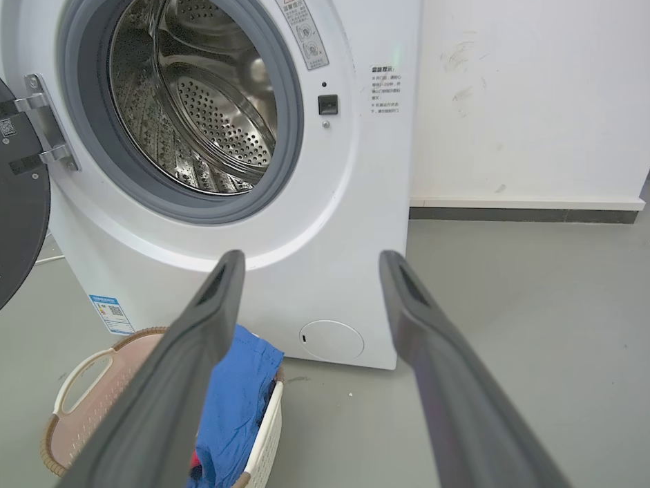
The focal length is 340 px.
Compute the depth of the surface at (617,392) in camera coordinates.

Roughly 23.2 inches.

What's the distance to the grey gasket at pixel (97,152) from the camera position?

Roughly 19.3 inches.

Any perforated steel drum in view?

Yep.

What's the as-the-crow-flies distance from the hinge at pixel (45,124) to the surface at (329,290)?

Roughly 19.0 inches.

